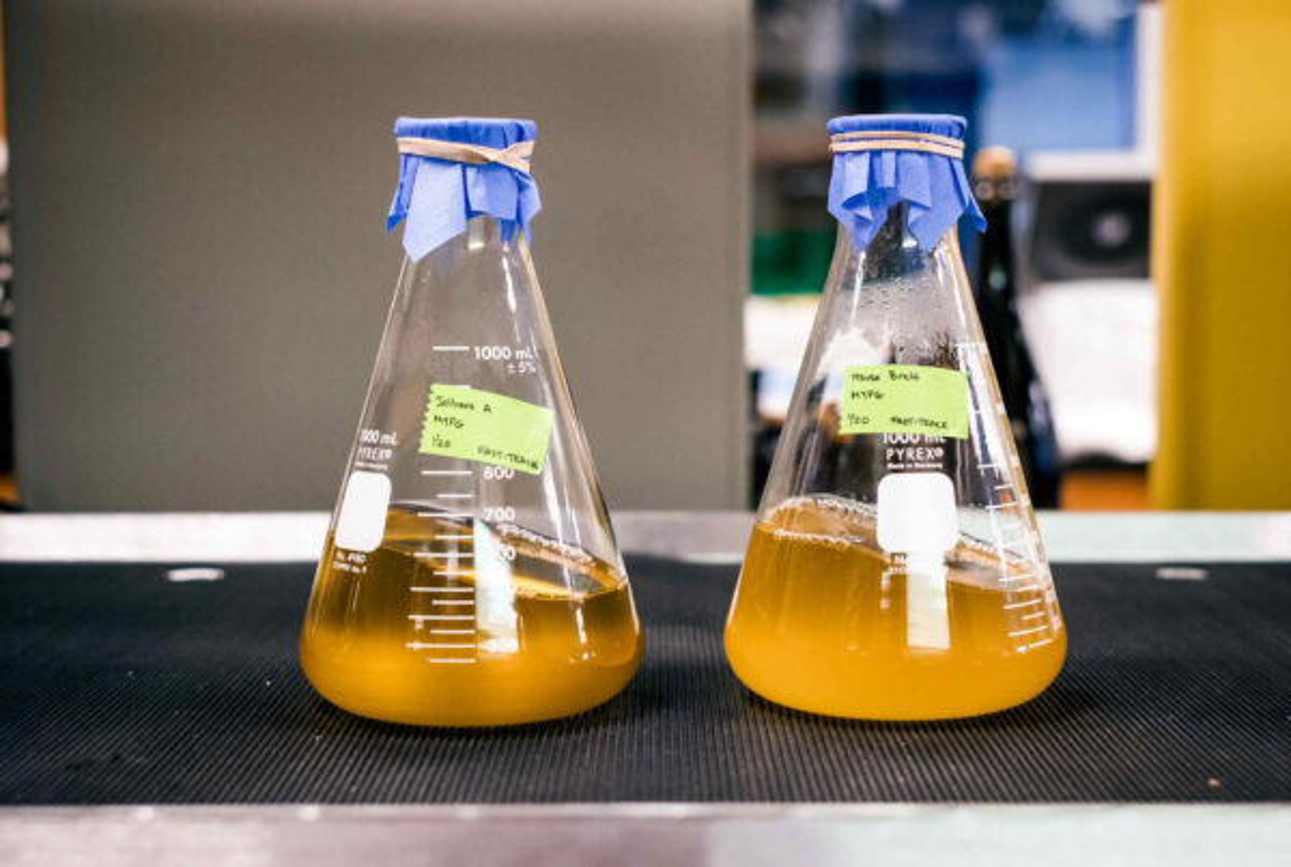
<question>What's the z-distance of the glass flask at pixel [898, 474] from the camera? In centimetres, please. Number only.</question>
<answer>66.6</answer>
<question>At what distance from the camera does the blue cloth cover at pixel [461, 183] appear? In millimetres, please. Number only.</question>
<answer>642</answer>
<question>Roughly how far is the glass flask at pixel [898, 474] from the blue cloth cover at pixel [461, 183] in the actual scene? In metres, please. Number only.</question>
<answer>0.196</answer>
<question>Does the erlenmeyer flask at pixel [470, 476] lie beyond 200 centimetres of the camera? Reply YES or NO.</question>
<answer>NO.</answer>
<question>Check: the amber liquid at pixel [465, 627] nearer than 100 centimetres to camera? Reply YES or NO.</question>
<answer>YES.</answer>
